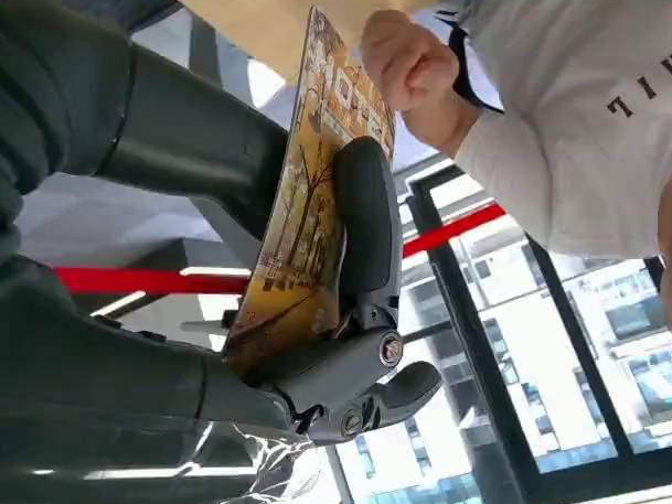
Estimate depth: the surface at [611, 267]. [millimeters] I'd say 3153 millimeters.
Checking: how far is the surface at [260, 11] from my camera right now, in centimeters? The depth is 48.2 centimeters.
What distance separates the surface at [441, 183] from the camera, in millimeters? The camera is 3504 millimeters from the surface at [441, 183].
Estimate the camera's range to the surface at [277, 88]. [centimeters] I'd estimate 186.6 centimeters.
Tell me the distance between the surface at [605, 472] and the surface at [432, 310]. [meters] It comes to 1.520 meters.
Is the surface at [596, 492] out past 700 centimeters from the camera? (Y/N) N.
